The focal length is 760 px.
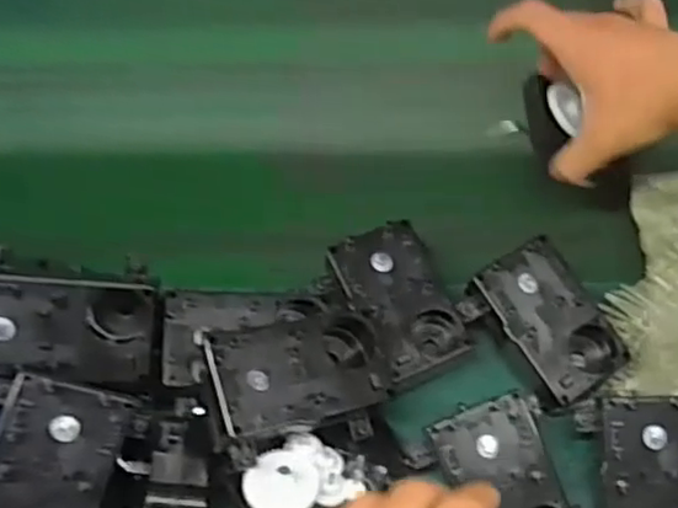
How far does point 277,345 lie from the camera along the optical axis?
17.35 inches

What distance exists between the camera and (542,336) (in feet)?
1.494

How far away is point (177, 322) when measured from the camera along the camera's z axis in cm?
47.8

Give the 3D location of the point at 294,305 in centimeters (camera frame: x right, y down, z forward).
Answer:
(-2.5, 3.5, 51.0)

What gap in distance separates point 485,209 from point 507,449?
0.238m

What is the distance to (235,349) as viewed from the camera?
43.2 centimetres

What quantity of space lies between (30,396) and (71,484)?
50mm

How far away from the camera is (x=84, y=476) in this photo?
43.1 cm

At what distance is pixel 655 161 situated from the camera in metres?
0.548

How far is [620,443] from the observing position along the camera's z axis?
0.402m

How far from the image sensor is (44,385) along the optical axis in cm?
43.1

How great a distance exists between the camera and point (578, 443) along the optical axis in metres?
0.459

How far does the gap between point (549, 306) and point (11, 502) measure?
0.312 meters

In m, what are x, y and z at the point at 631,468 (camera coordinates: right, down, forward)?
(0.164, 0.121, 0.398)

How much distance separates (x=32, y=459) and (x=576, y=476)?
305 mm

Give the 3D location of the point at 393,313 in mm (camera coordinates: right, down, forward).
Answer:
(37, 39, 486)
